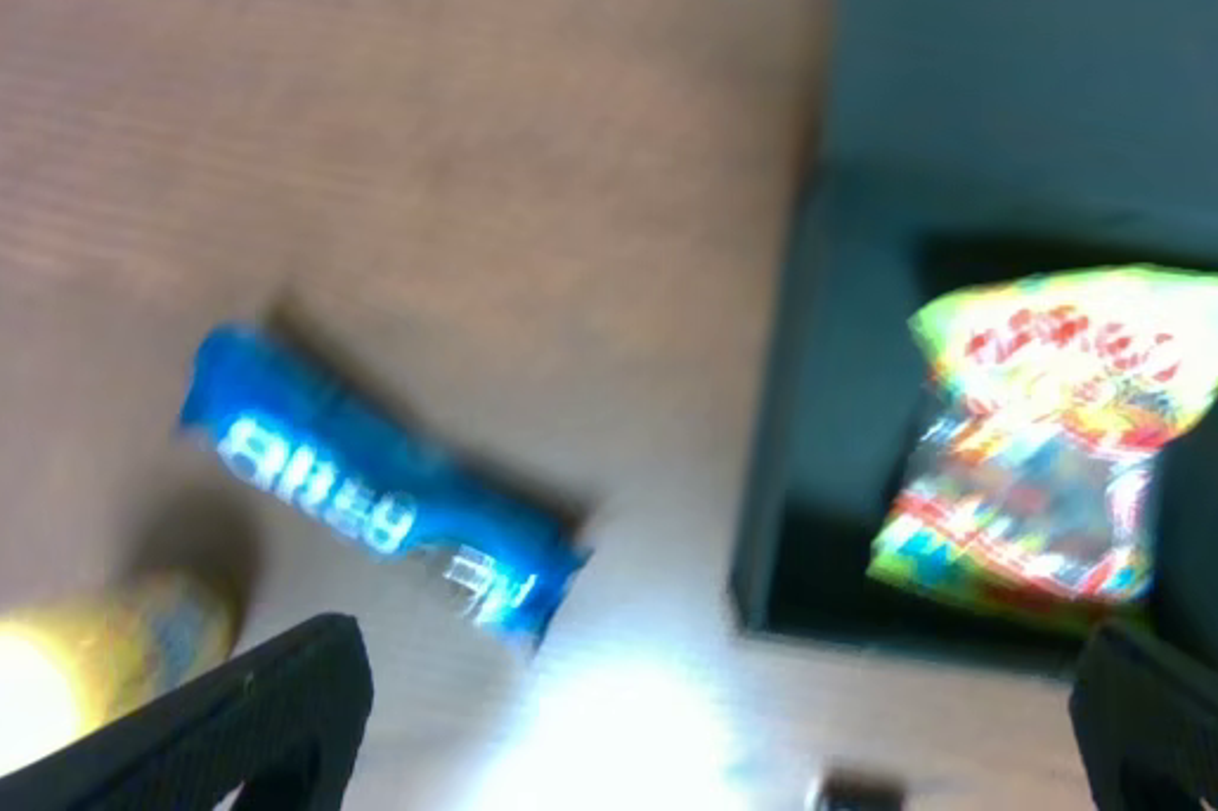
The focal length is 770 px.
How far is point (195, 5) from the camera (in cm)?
35.1
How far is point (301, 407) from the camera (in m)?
0.310
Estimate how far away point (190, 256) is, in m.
0.347
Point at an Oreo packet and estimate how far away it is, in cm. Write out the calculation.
Pixel: (296, 433)
Endpoints: (194, 369), (561, 599)
Span in pixels = √((561 - 194)² + (599 - 369)²) = 433 px
Physical span ≈ 17.5 cm
Distance from the camera = focal length · physical span / span in pixels = 770 · 17.5 / 433 = 31.1 cm
